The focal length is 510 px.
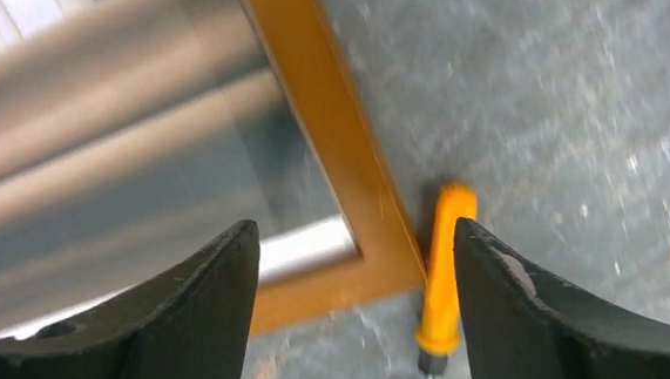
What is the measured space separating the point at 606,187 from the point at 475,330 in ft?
0.384

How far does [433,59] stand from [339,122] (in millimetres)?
42

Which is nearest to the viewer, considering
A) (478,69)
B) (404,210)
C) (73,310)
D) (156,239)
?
(478,69)

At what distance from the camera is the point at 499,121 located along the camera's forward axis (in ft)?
0.629

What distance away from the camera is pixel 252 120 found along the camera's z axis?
20.2cm

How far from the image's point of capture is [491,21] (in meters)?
0.177

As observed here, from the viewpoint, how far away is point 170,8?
0.188 meters

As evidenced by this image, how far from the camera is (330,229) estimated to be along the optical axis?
0.214 metres

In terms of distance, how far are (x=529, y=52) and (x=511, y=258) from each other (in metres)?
0.102

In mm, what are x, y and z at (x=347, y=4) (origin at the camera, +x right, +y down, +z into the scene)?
(5, -67, 181)

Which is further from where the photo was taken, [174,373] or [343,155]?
[343,155]

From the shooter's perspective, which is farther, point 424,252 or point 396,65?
point 424,252

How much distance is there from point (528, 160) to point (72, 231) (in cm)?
20.0

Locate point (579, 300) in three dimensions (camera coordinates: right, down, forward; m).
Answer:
(0.042, 0.019, 0.086)

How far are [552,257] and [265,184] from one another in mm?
126

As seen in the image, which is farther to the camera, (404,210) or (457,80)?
(404,210)

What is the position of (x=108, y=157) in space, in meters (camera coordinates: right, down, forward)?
(-0.094, -0.013, 0.216)

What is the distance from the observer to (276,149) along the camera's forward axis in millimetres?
206

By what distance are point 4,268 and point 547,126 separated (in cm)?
25.1

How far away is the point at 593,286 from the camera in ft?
0.712

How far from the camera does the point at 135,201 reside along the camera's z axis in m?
0.224

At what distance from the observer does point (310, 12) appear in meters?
0.177

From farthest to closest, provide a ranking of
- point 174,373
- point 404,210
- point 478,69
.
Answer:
point 404,210 → point 478,69 → point 174,373
